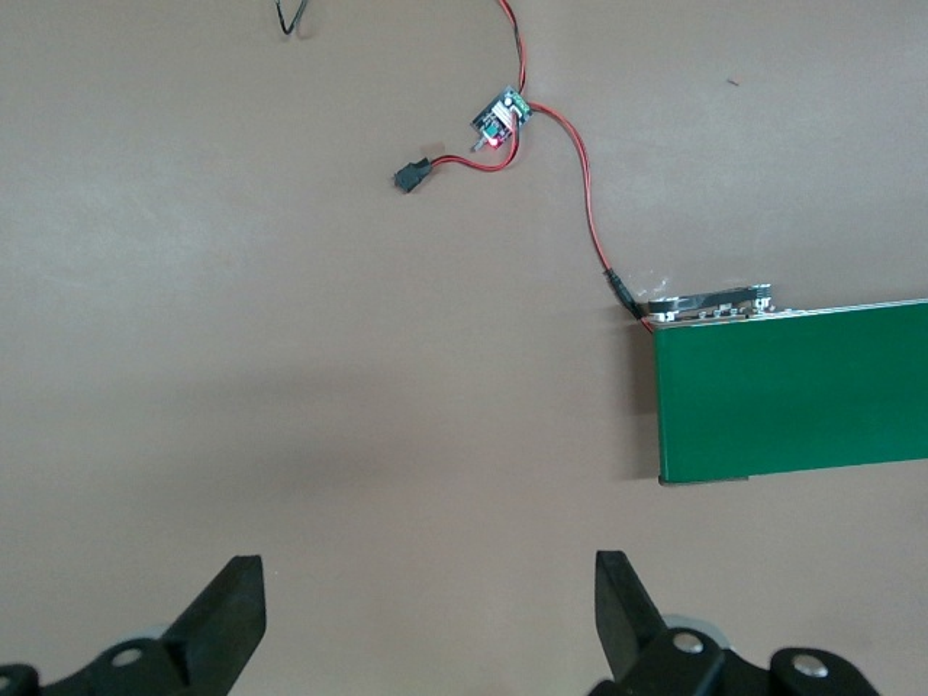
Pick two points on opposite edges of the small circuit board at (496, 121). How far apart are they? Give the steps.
Actual size: about 5.5 cm
Edge pixels: (478, 139), (522, 99)
Size in pixels = sqrt((522 - 478)^2 + (139 - 99)^2) = 59 px
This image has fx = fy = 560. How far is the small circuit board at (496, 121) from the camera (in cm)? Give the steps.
Distance = focal length * actual size / size in pixels = 560 * 5.5 / 59 = 52.2 cm
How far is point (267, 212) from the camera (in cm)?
56.5
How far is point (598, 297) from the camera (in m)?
0.573
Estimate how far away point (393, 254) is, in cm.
57.0
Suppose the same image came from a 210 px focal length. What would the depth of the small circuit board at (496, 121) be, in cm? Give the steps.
Distance = focal length * actual size / size in pixels = 210 * 5.5 / 59 = 19.6 cm
